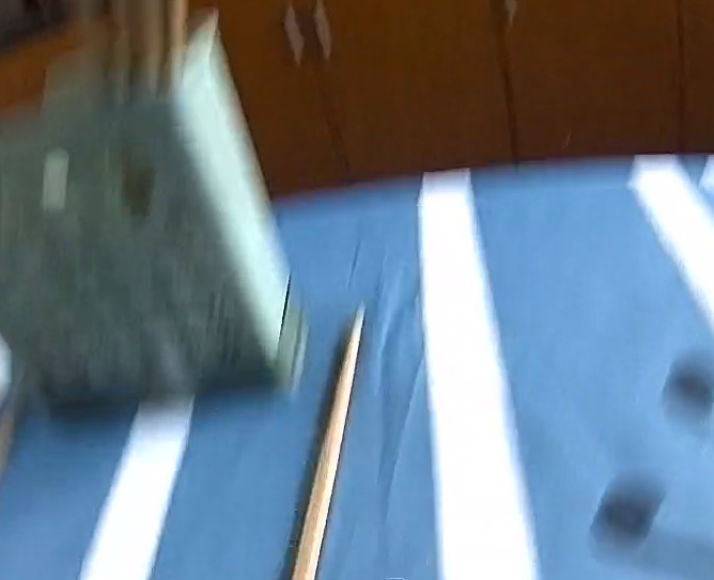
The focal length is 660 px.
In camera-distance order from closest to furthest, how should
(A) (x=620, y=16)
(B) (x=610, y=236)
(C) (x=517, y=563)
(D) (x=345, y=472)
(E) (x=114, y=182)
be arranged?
1. (C) (x=517, y=563)
2. (E) (x=114, y=182)
3. (D) (x=345, y=472)
4. (B) (x=610, y=236)
5. (A) (x=620, y=16)

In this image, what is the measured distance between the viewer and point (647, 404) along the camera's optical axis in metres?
0.235

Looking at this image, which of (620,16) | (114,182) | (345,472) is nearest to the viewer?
(114,182)

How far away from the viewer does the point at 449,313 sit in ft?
0.988

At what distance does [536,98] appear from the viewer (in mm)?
1396

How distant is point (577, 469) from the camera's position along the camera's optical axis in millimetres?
216

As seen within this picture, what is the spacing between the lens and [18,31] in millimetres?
1228

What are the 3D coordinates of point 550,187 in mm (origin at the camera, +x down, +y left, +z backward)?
(-64, -114, -381)

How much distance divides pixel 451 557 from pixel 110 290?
6.26 inches

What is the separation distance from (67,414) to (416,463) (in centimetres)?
17.6

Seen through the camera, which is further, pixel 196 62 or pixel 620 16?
pixel 620 16

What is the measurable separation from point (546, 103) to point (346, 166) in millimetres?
470

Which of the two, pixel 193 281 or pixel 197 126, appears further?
pixel 193 281

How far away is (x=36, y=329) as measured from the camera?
0.257 m

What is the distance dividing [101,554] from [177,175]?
145 millimetres

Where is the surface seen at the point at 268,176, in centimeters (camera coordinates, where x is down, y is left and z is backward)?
(-26.3, 19.7, -148.9)

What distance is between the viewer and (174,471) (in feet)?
0.833

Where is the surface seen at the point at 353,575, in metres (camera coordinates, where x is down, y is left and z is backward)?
(0.091, 0.001, -0.199)

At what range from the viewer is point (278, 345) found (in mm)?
268

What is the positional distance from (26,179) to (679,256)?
293 millimetres

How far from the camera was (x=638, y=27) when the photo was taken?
4.213 feet

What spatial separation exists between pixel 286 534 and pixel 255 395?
0.252 ft

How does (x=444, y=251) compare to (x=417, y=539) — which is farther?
(x=444, y=251)
